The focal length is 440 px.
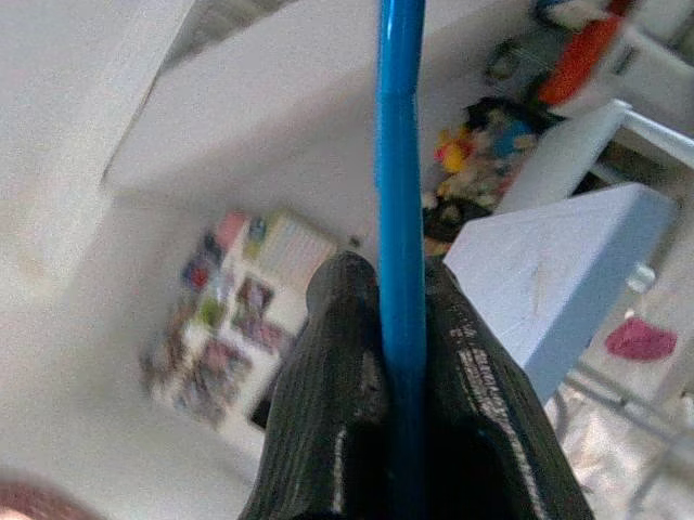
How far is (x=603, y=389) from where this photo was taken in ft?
2.847

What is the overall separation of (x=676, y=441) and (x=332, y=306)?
47.64 inches

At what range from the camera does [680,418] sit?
1.027 meters

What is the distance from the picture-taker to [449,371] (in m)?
0.061

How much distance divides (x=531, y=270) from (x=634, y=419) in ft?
1.682

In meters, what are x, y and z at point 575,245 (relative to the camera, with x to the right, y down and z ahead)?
(0.261, -0.014, 0.497)

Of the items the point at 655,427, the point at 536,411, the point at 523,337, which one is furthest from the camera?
the point at 655,427

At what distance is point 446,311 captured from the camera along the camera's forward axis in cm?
7.0

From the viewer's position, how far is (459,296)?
0.248ft

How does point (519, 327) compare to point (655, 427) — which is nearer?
point (519, 327)

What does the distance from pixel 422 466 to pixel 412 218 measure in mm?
36

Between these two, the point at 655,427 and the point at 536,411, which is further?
the point at 655,427

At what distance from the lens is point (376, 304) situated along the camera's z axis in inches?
2.82

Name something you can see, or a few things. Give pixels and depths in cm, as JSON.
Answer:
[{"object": "blue bar", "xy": [401, 130], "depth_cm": 6.9}]

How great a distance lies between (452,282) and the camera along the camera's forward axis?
80mm

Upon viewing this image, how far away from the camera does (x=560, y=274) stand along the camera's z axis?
481 millimetres

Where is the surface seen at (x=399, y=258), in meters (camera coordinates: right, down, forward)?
(0.008, 0.000, 0.067)
